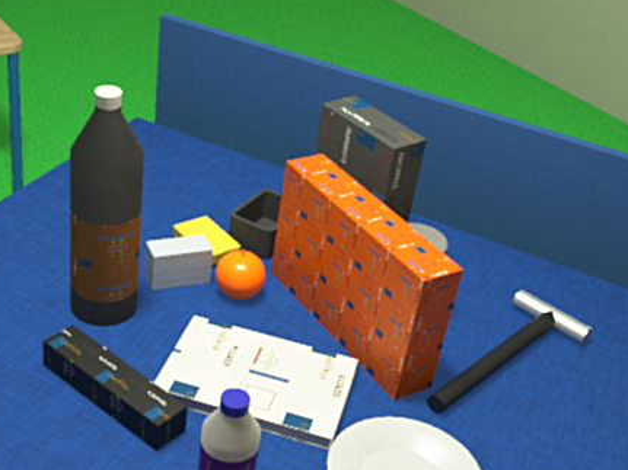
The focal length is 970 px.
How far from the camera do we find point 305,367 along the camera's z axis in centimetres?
119.3

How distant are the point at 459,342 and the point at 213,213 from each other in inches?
17.24

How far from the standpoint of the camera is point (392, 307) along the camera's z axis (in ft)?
3.784

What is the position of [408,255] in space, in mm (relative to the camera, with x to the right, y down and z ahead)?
(110, 24, 1132)

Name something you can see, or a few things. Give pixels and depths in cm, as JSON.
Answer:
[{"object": "box", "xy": [364, 275], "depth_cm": 118.8}, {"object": "bottle", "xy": [228, 457], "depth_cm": 94.8}]

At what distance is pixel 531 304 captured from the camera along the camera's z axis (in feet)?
4.490

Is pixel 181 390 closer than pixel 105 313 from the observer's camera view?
Yes

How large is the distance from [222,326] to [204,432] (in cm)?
29.2

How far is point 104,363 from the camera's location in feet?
3.654

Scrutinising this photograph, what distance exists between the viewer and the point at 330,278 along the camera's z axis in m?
1.256

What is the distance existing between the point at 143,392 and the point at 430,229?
46.1 cm

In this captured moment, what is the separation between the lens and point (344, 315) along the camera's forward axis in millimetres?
1244

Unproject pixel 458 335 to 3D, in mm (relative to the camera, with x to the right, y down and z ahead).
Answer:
(195, 137, 1322)

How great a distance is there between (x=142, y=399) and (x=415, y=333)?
0.327 meters

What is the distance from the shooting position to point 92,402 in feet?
3.645

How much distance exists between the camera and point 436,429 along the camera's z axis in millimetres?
1133
